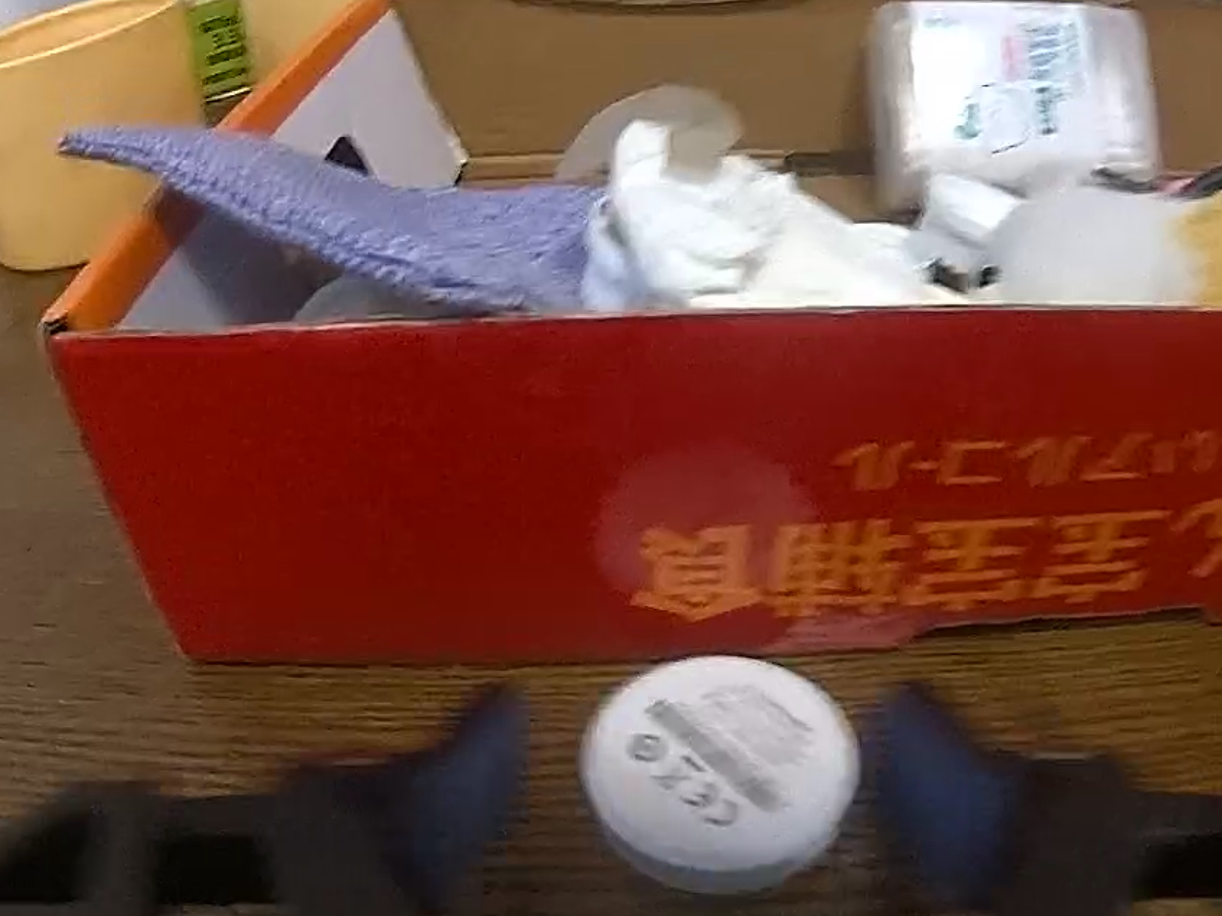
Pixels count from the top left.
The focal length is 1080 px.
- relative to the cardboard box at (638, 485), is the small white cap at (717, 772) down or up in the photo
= down
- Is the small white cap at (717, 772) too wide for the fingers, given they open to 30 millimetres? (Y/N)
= Y
